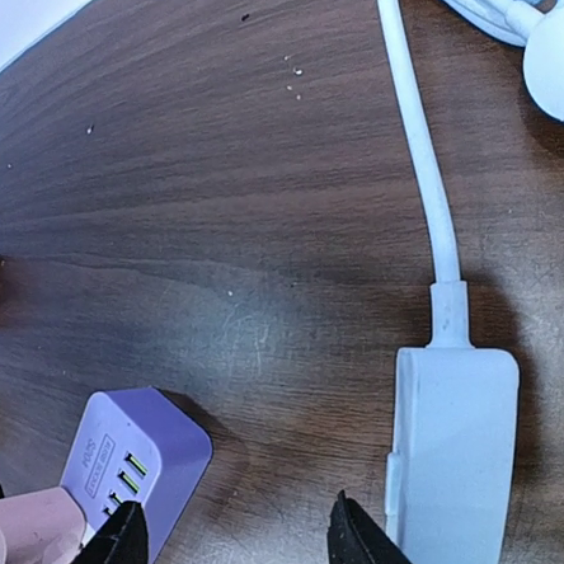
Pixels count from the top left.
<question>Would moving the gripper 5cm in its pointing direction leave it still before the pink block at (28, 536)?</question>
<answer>Nope</answer>
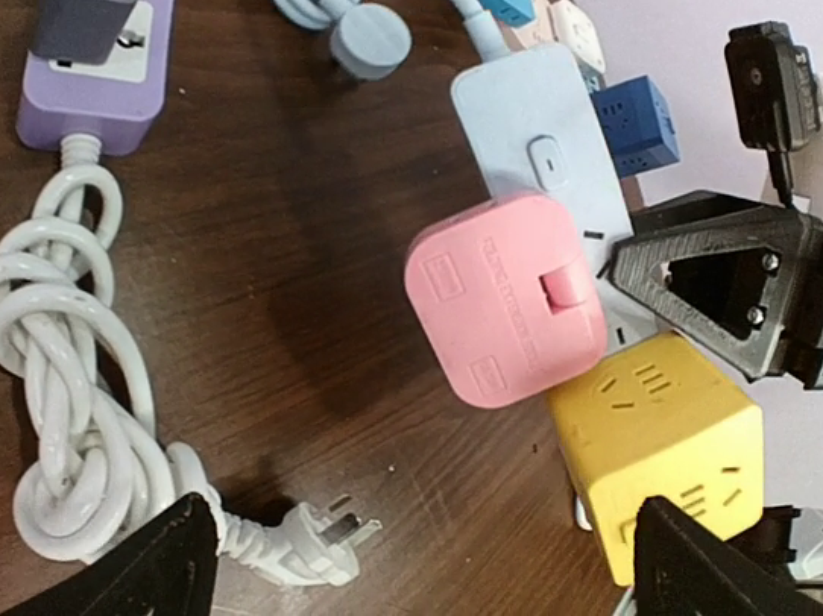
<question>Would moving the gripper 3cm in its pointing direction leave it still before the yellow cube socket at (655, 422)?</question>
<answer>Yep</answer>
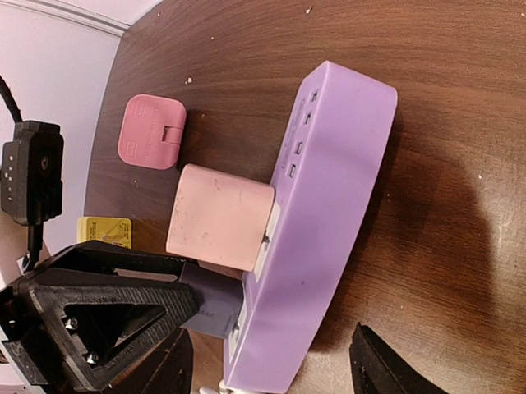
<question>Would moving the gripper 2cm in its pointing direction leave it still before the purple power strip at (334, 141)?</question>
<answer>Yep</answer>
